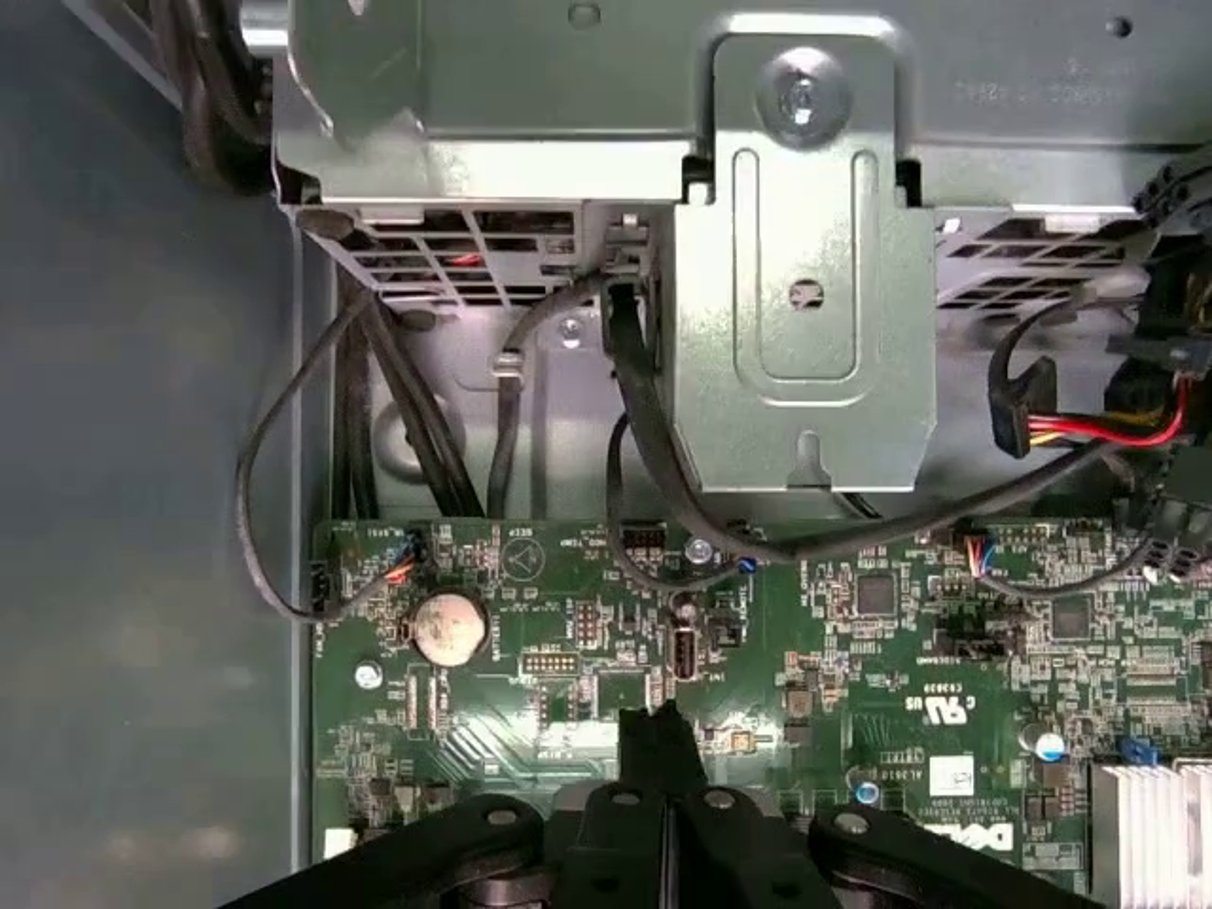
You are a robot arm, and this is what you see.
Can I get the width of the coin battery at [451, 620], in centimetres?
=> 2.0
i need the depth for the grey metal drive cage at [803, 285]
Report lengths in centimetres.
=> 13.7
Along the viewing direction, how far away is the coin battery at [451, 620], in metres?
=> 0.208
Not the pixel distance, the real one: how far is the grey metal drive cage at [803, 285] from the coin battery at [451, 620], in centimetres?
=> 13.0
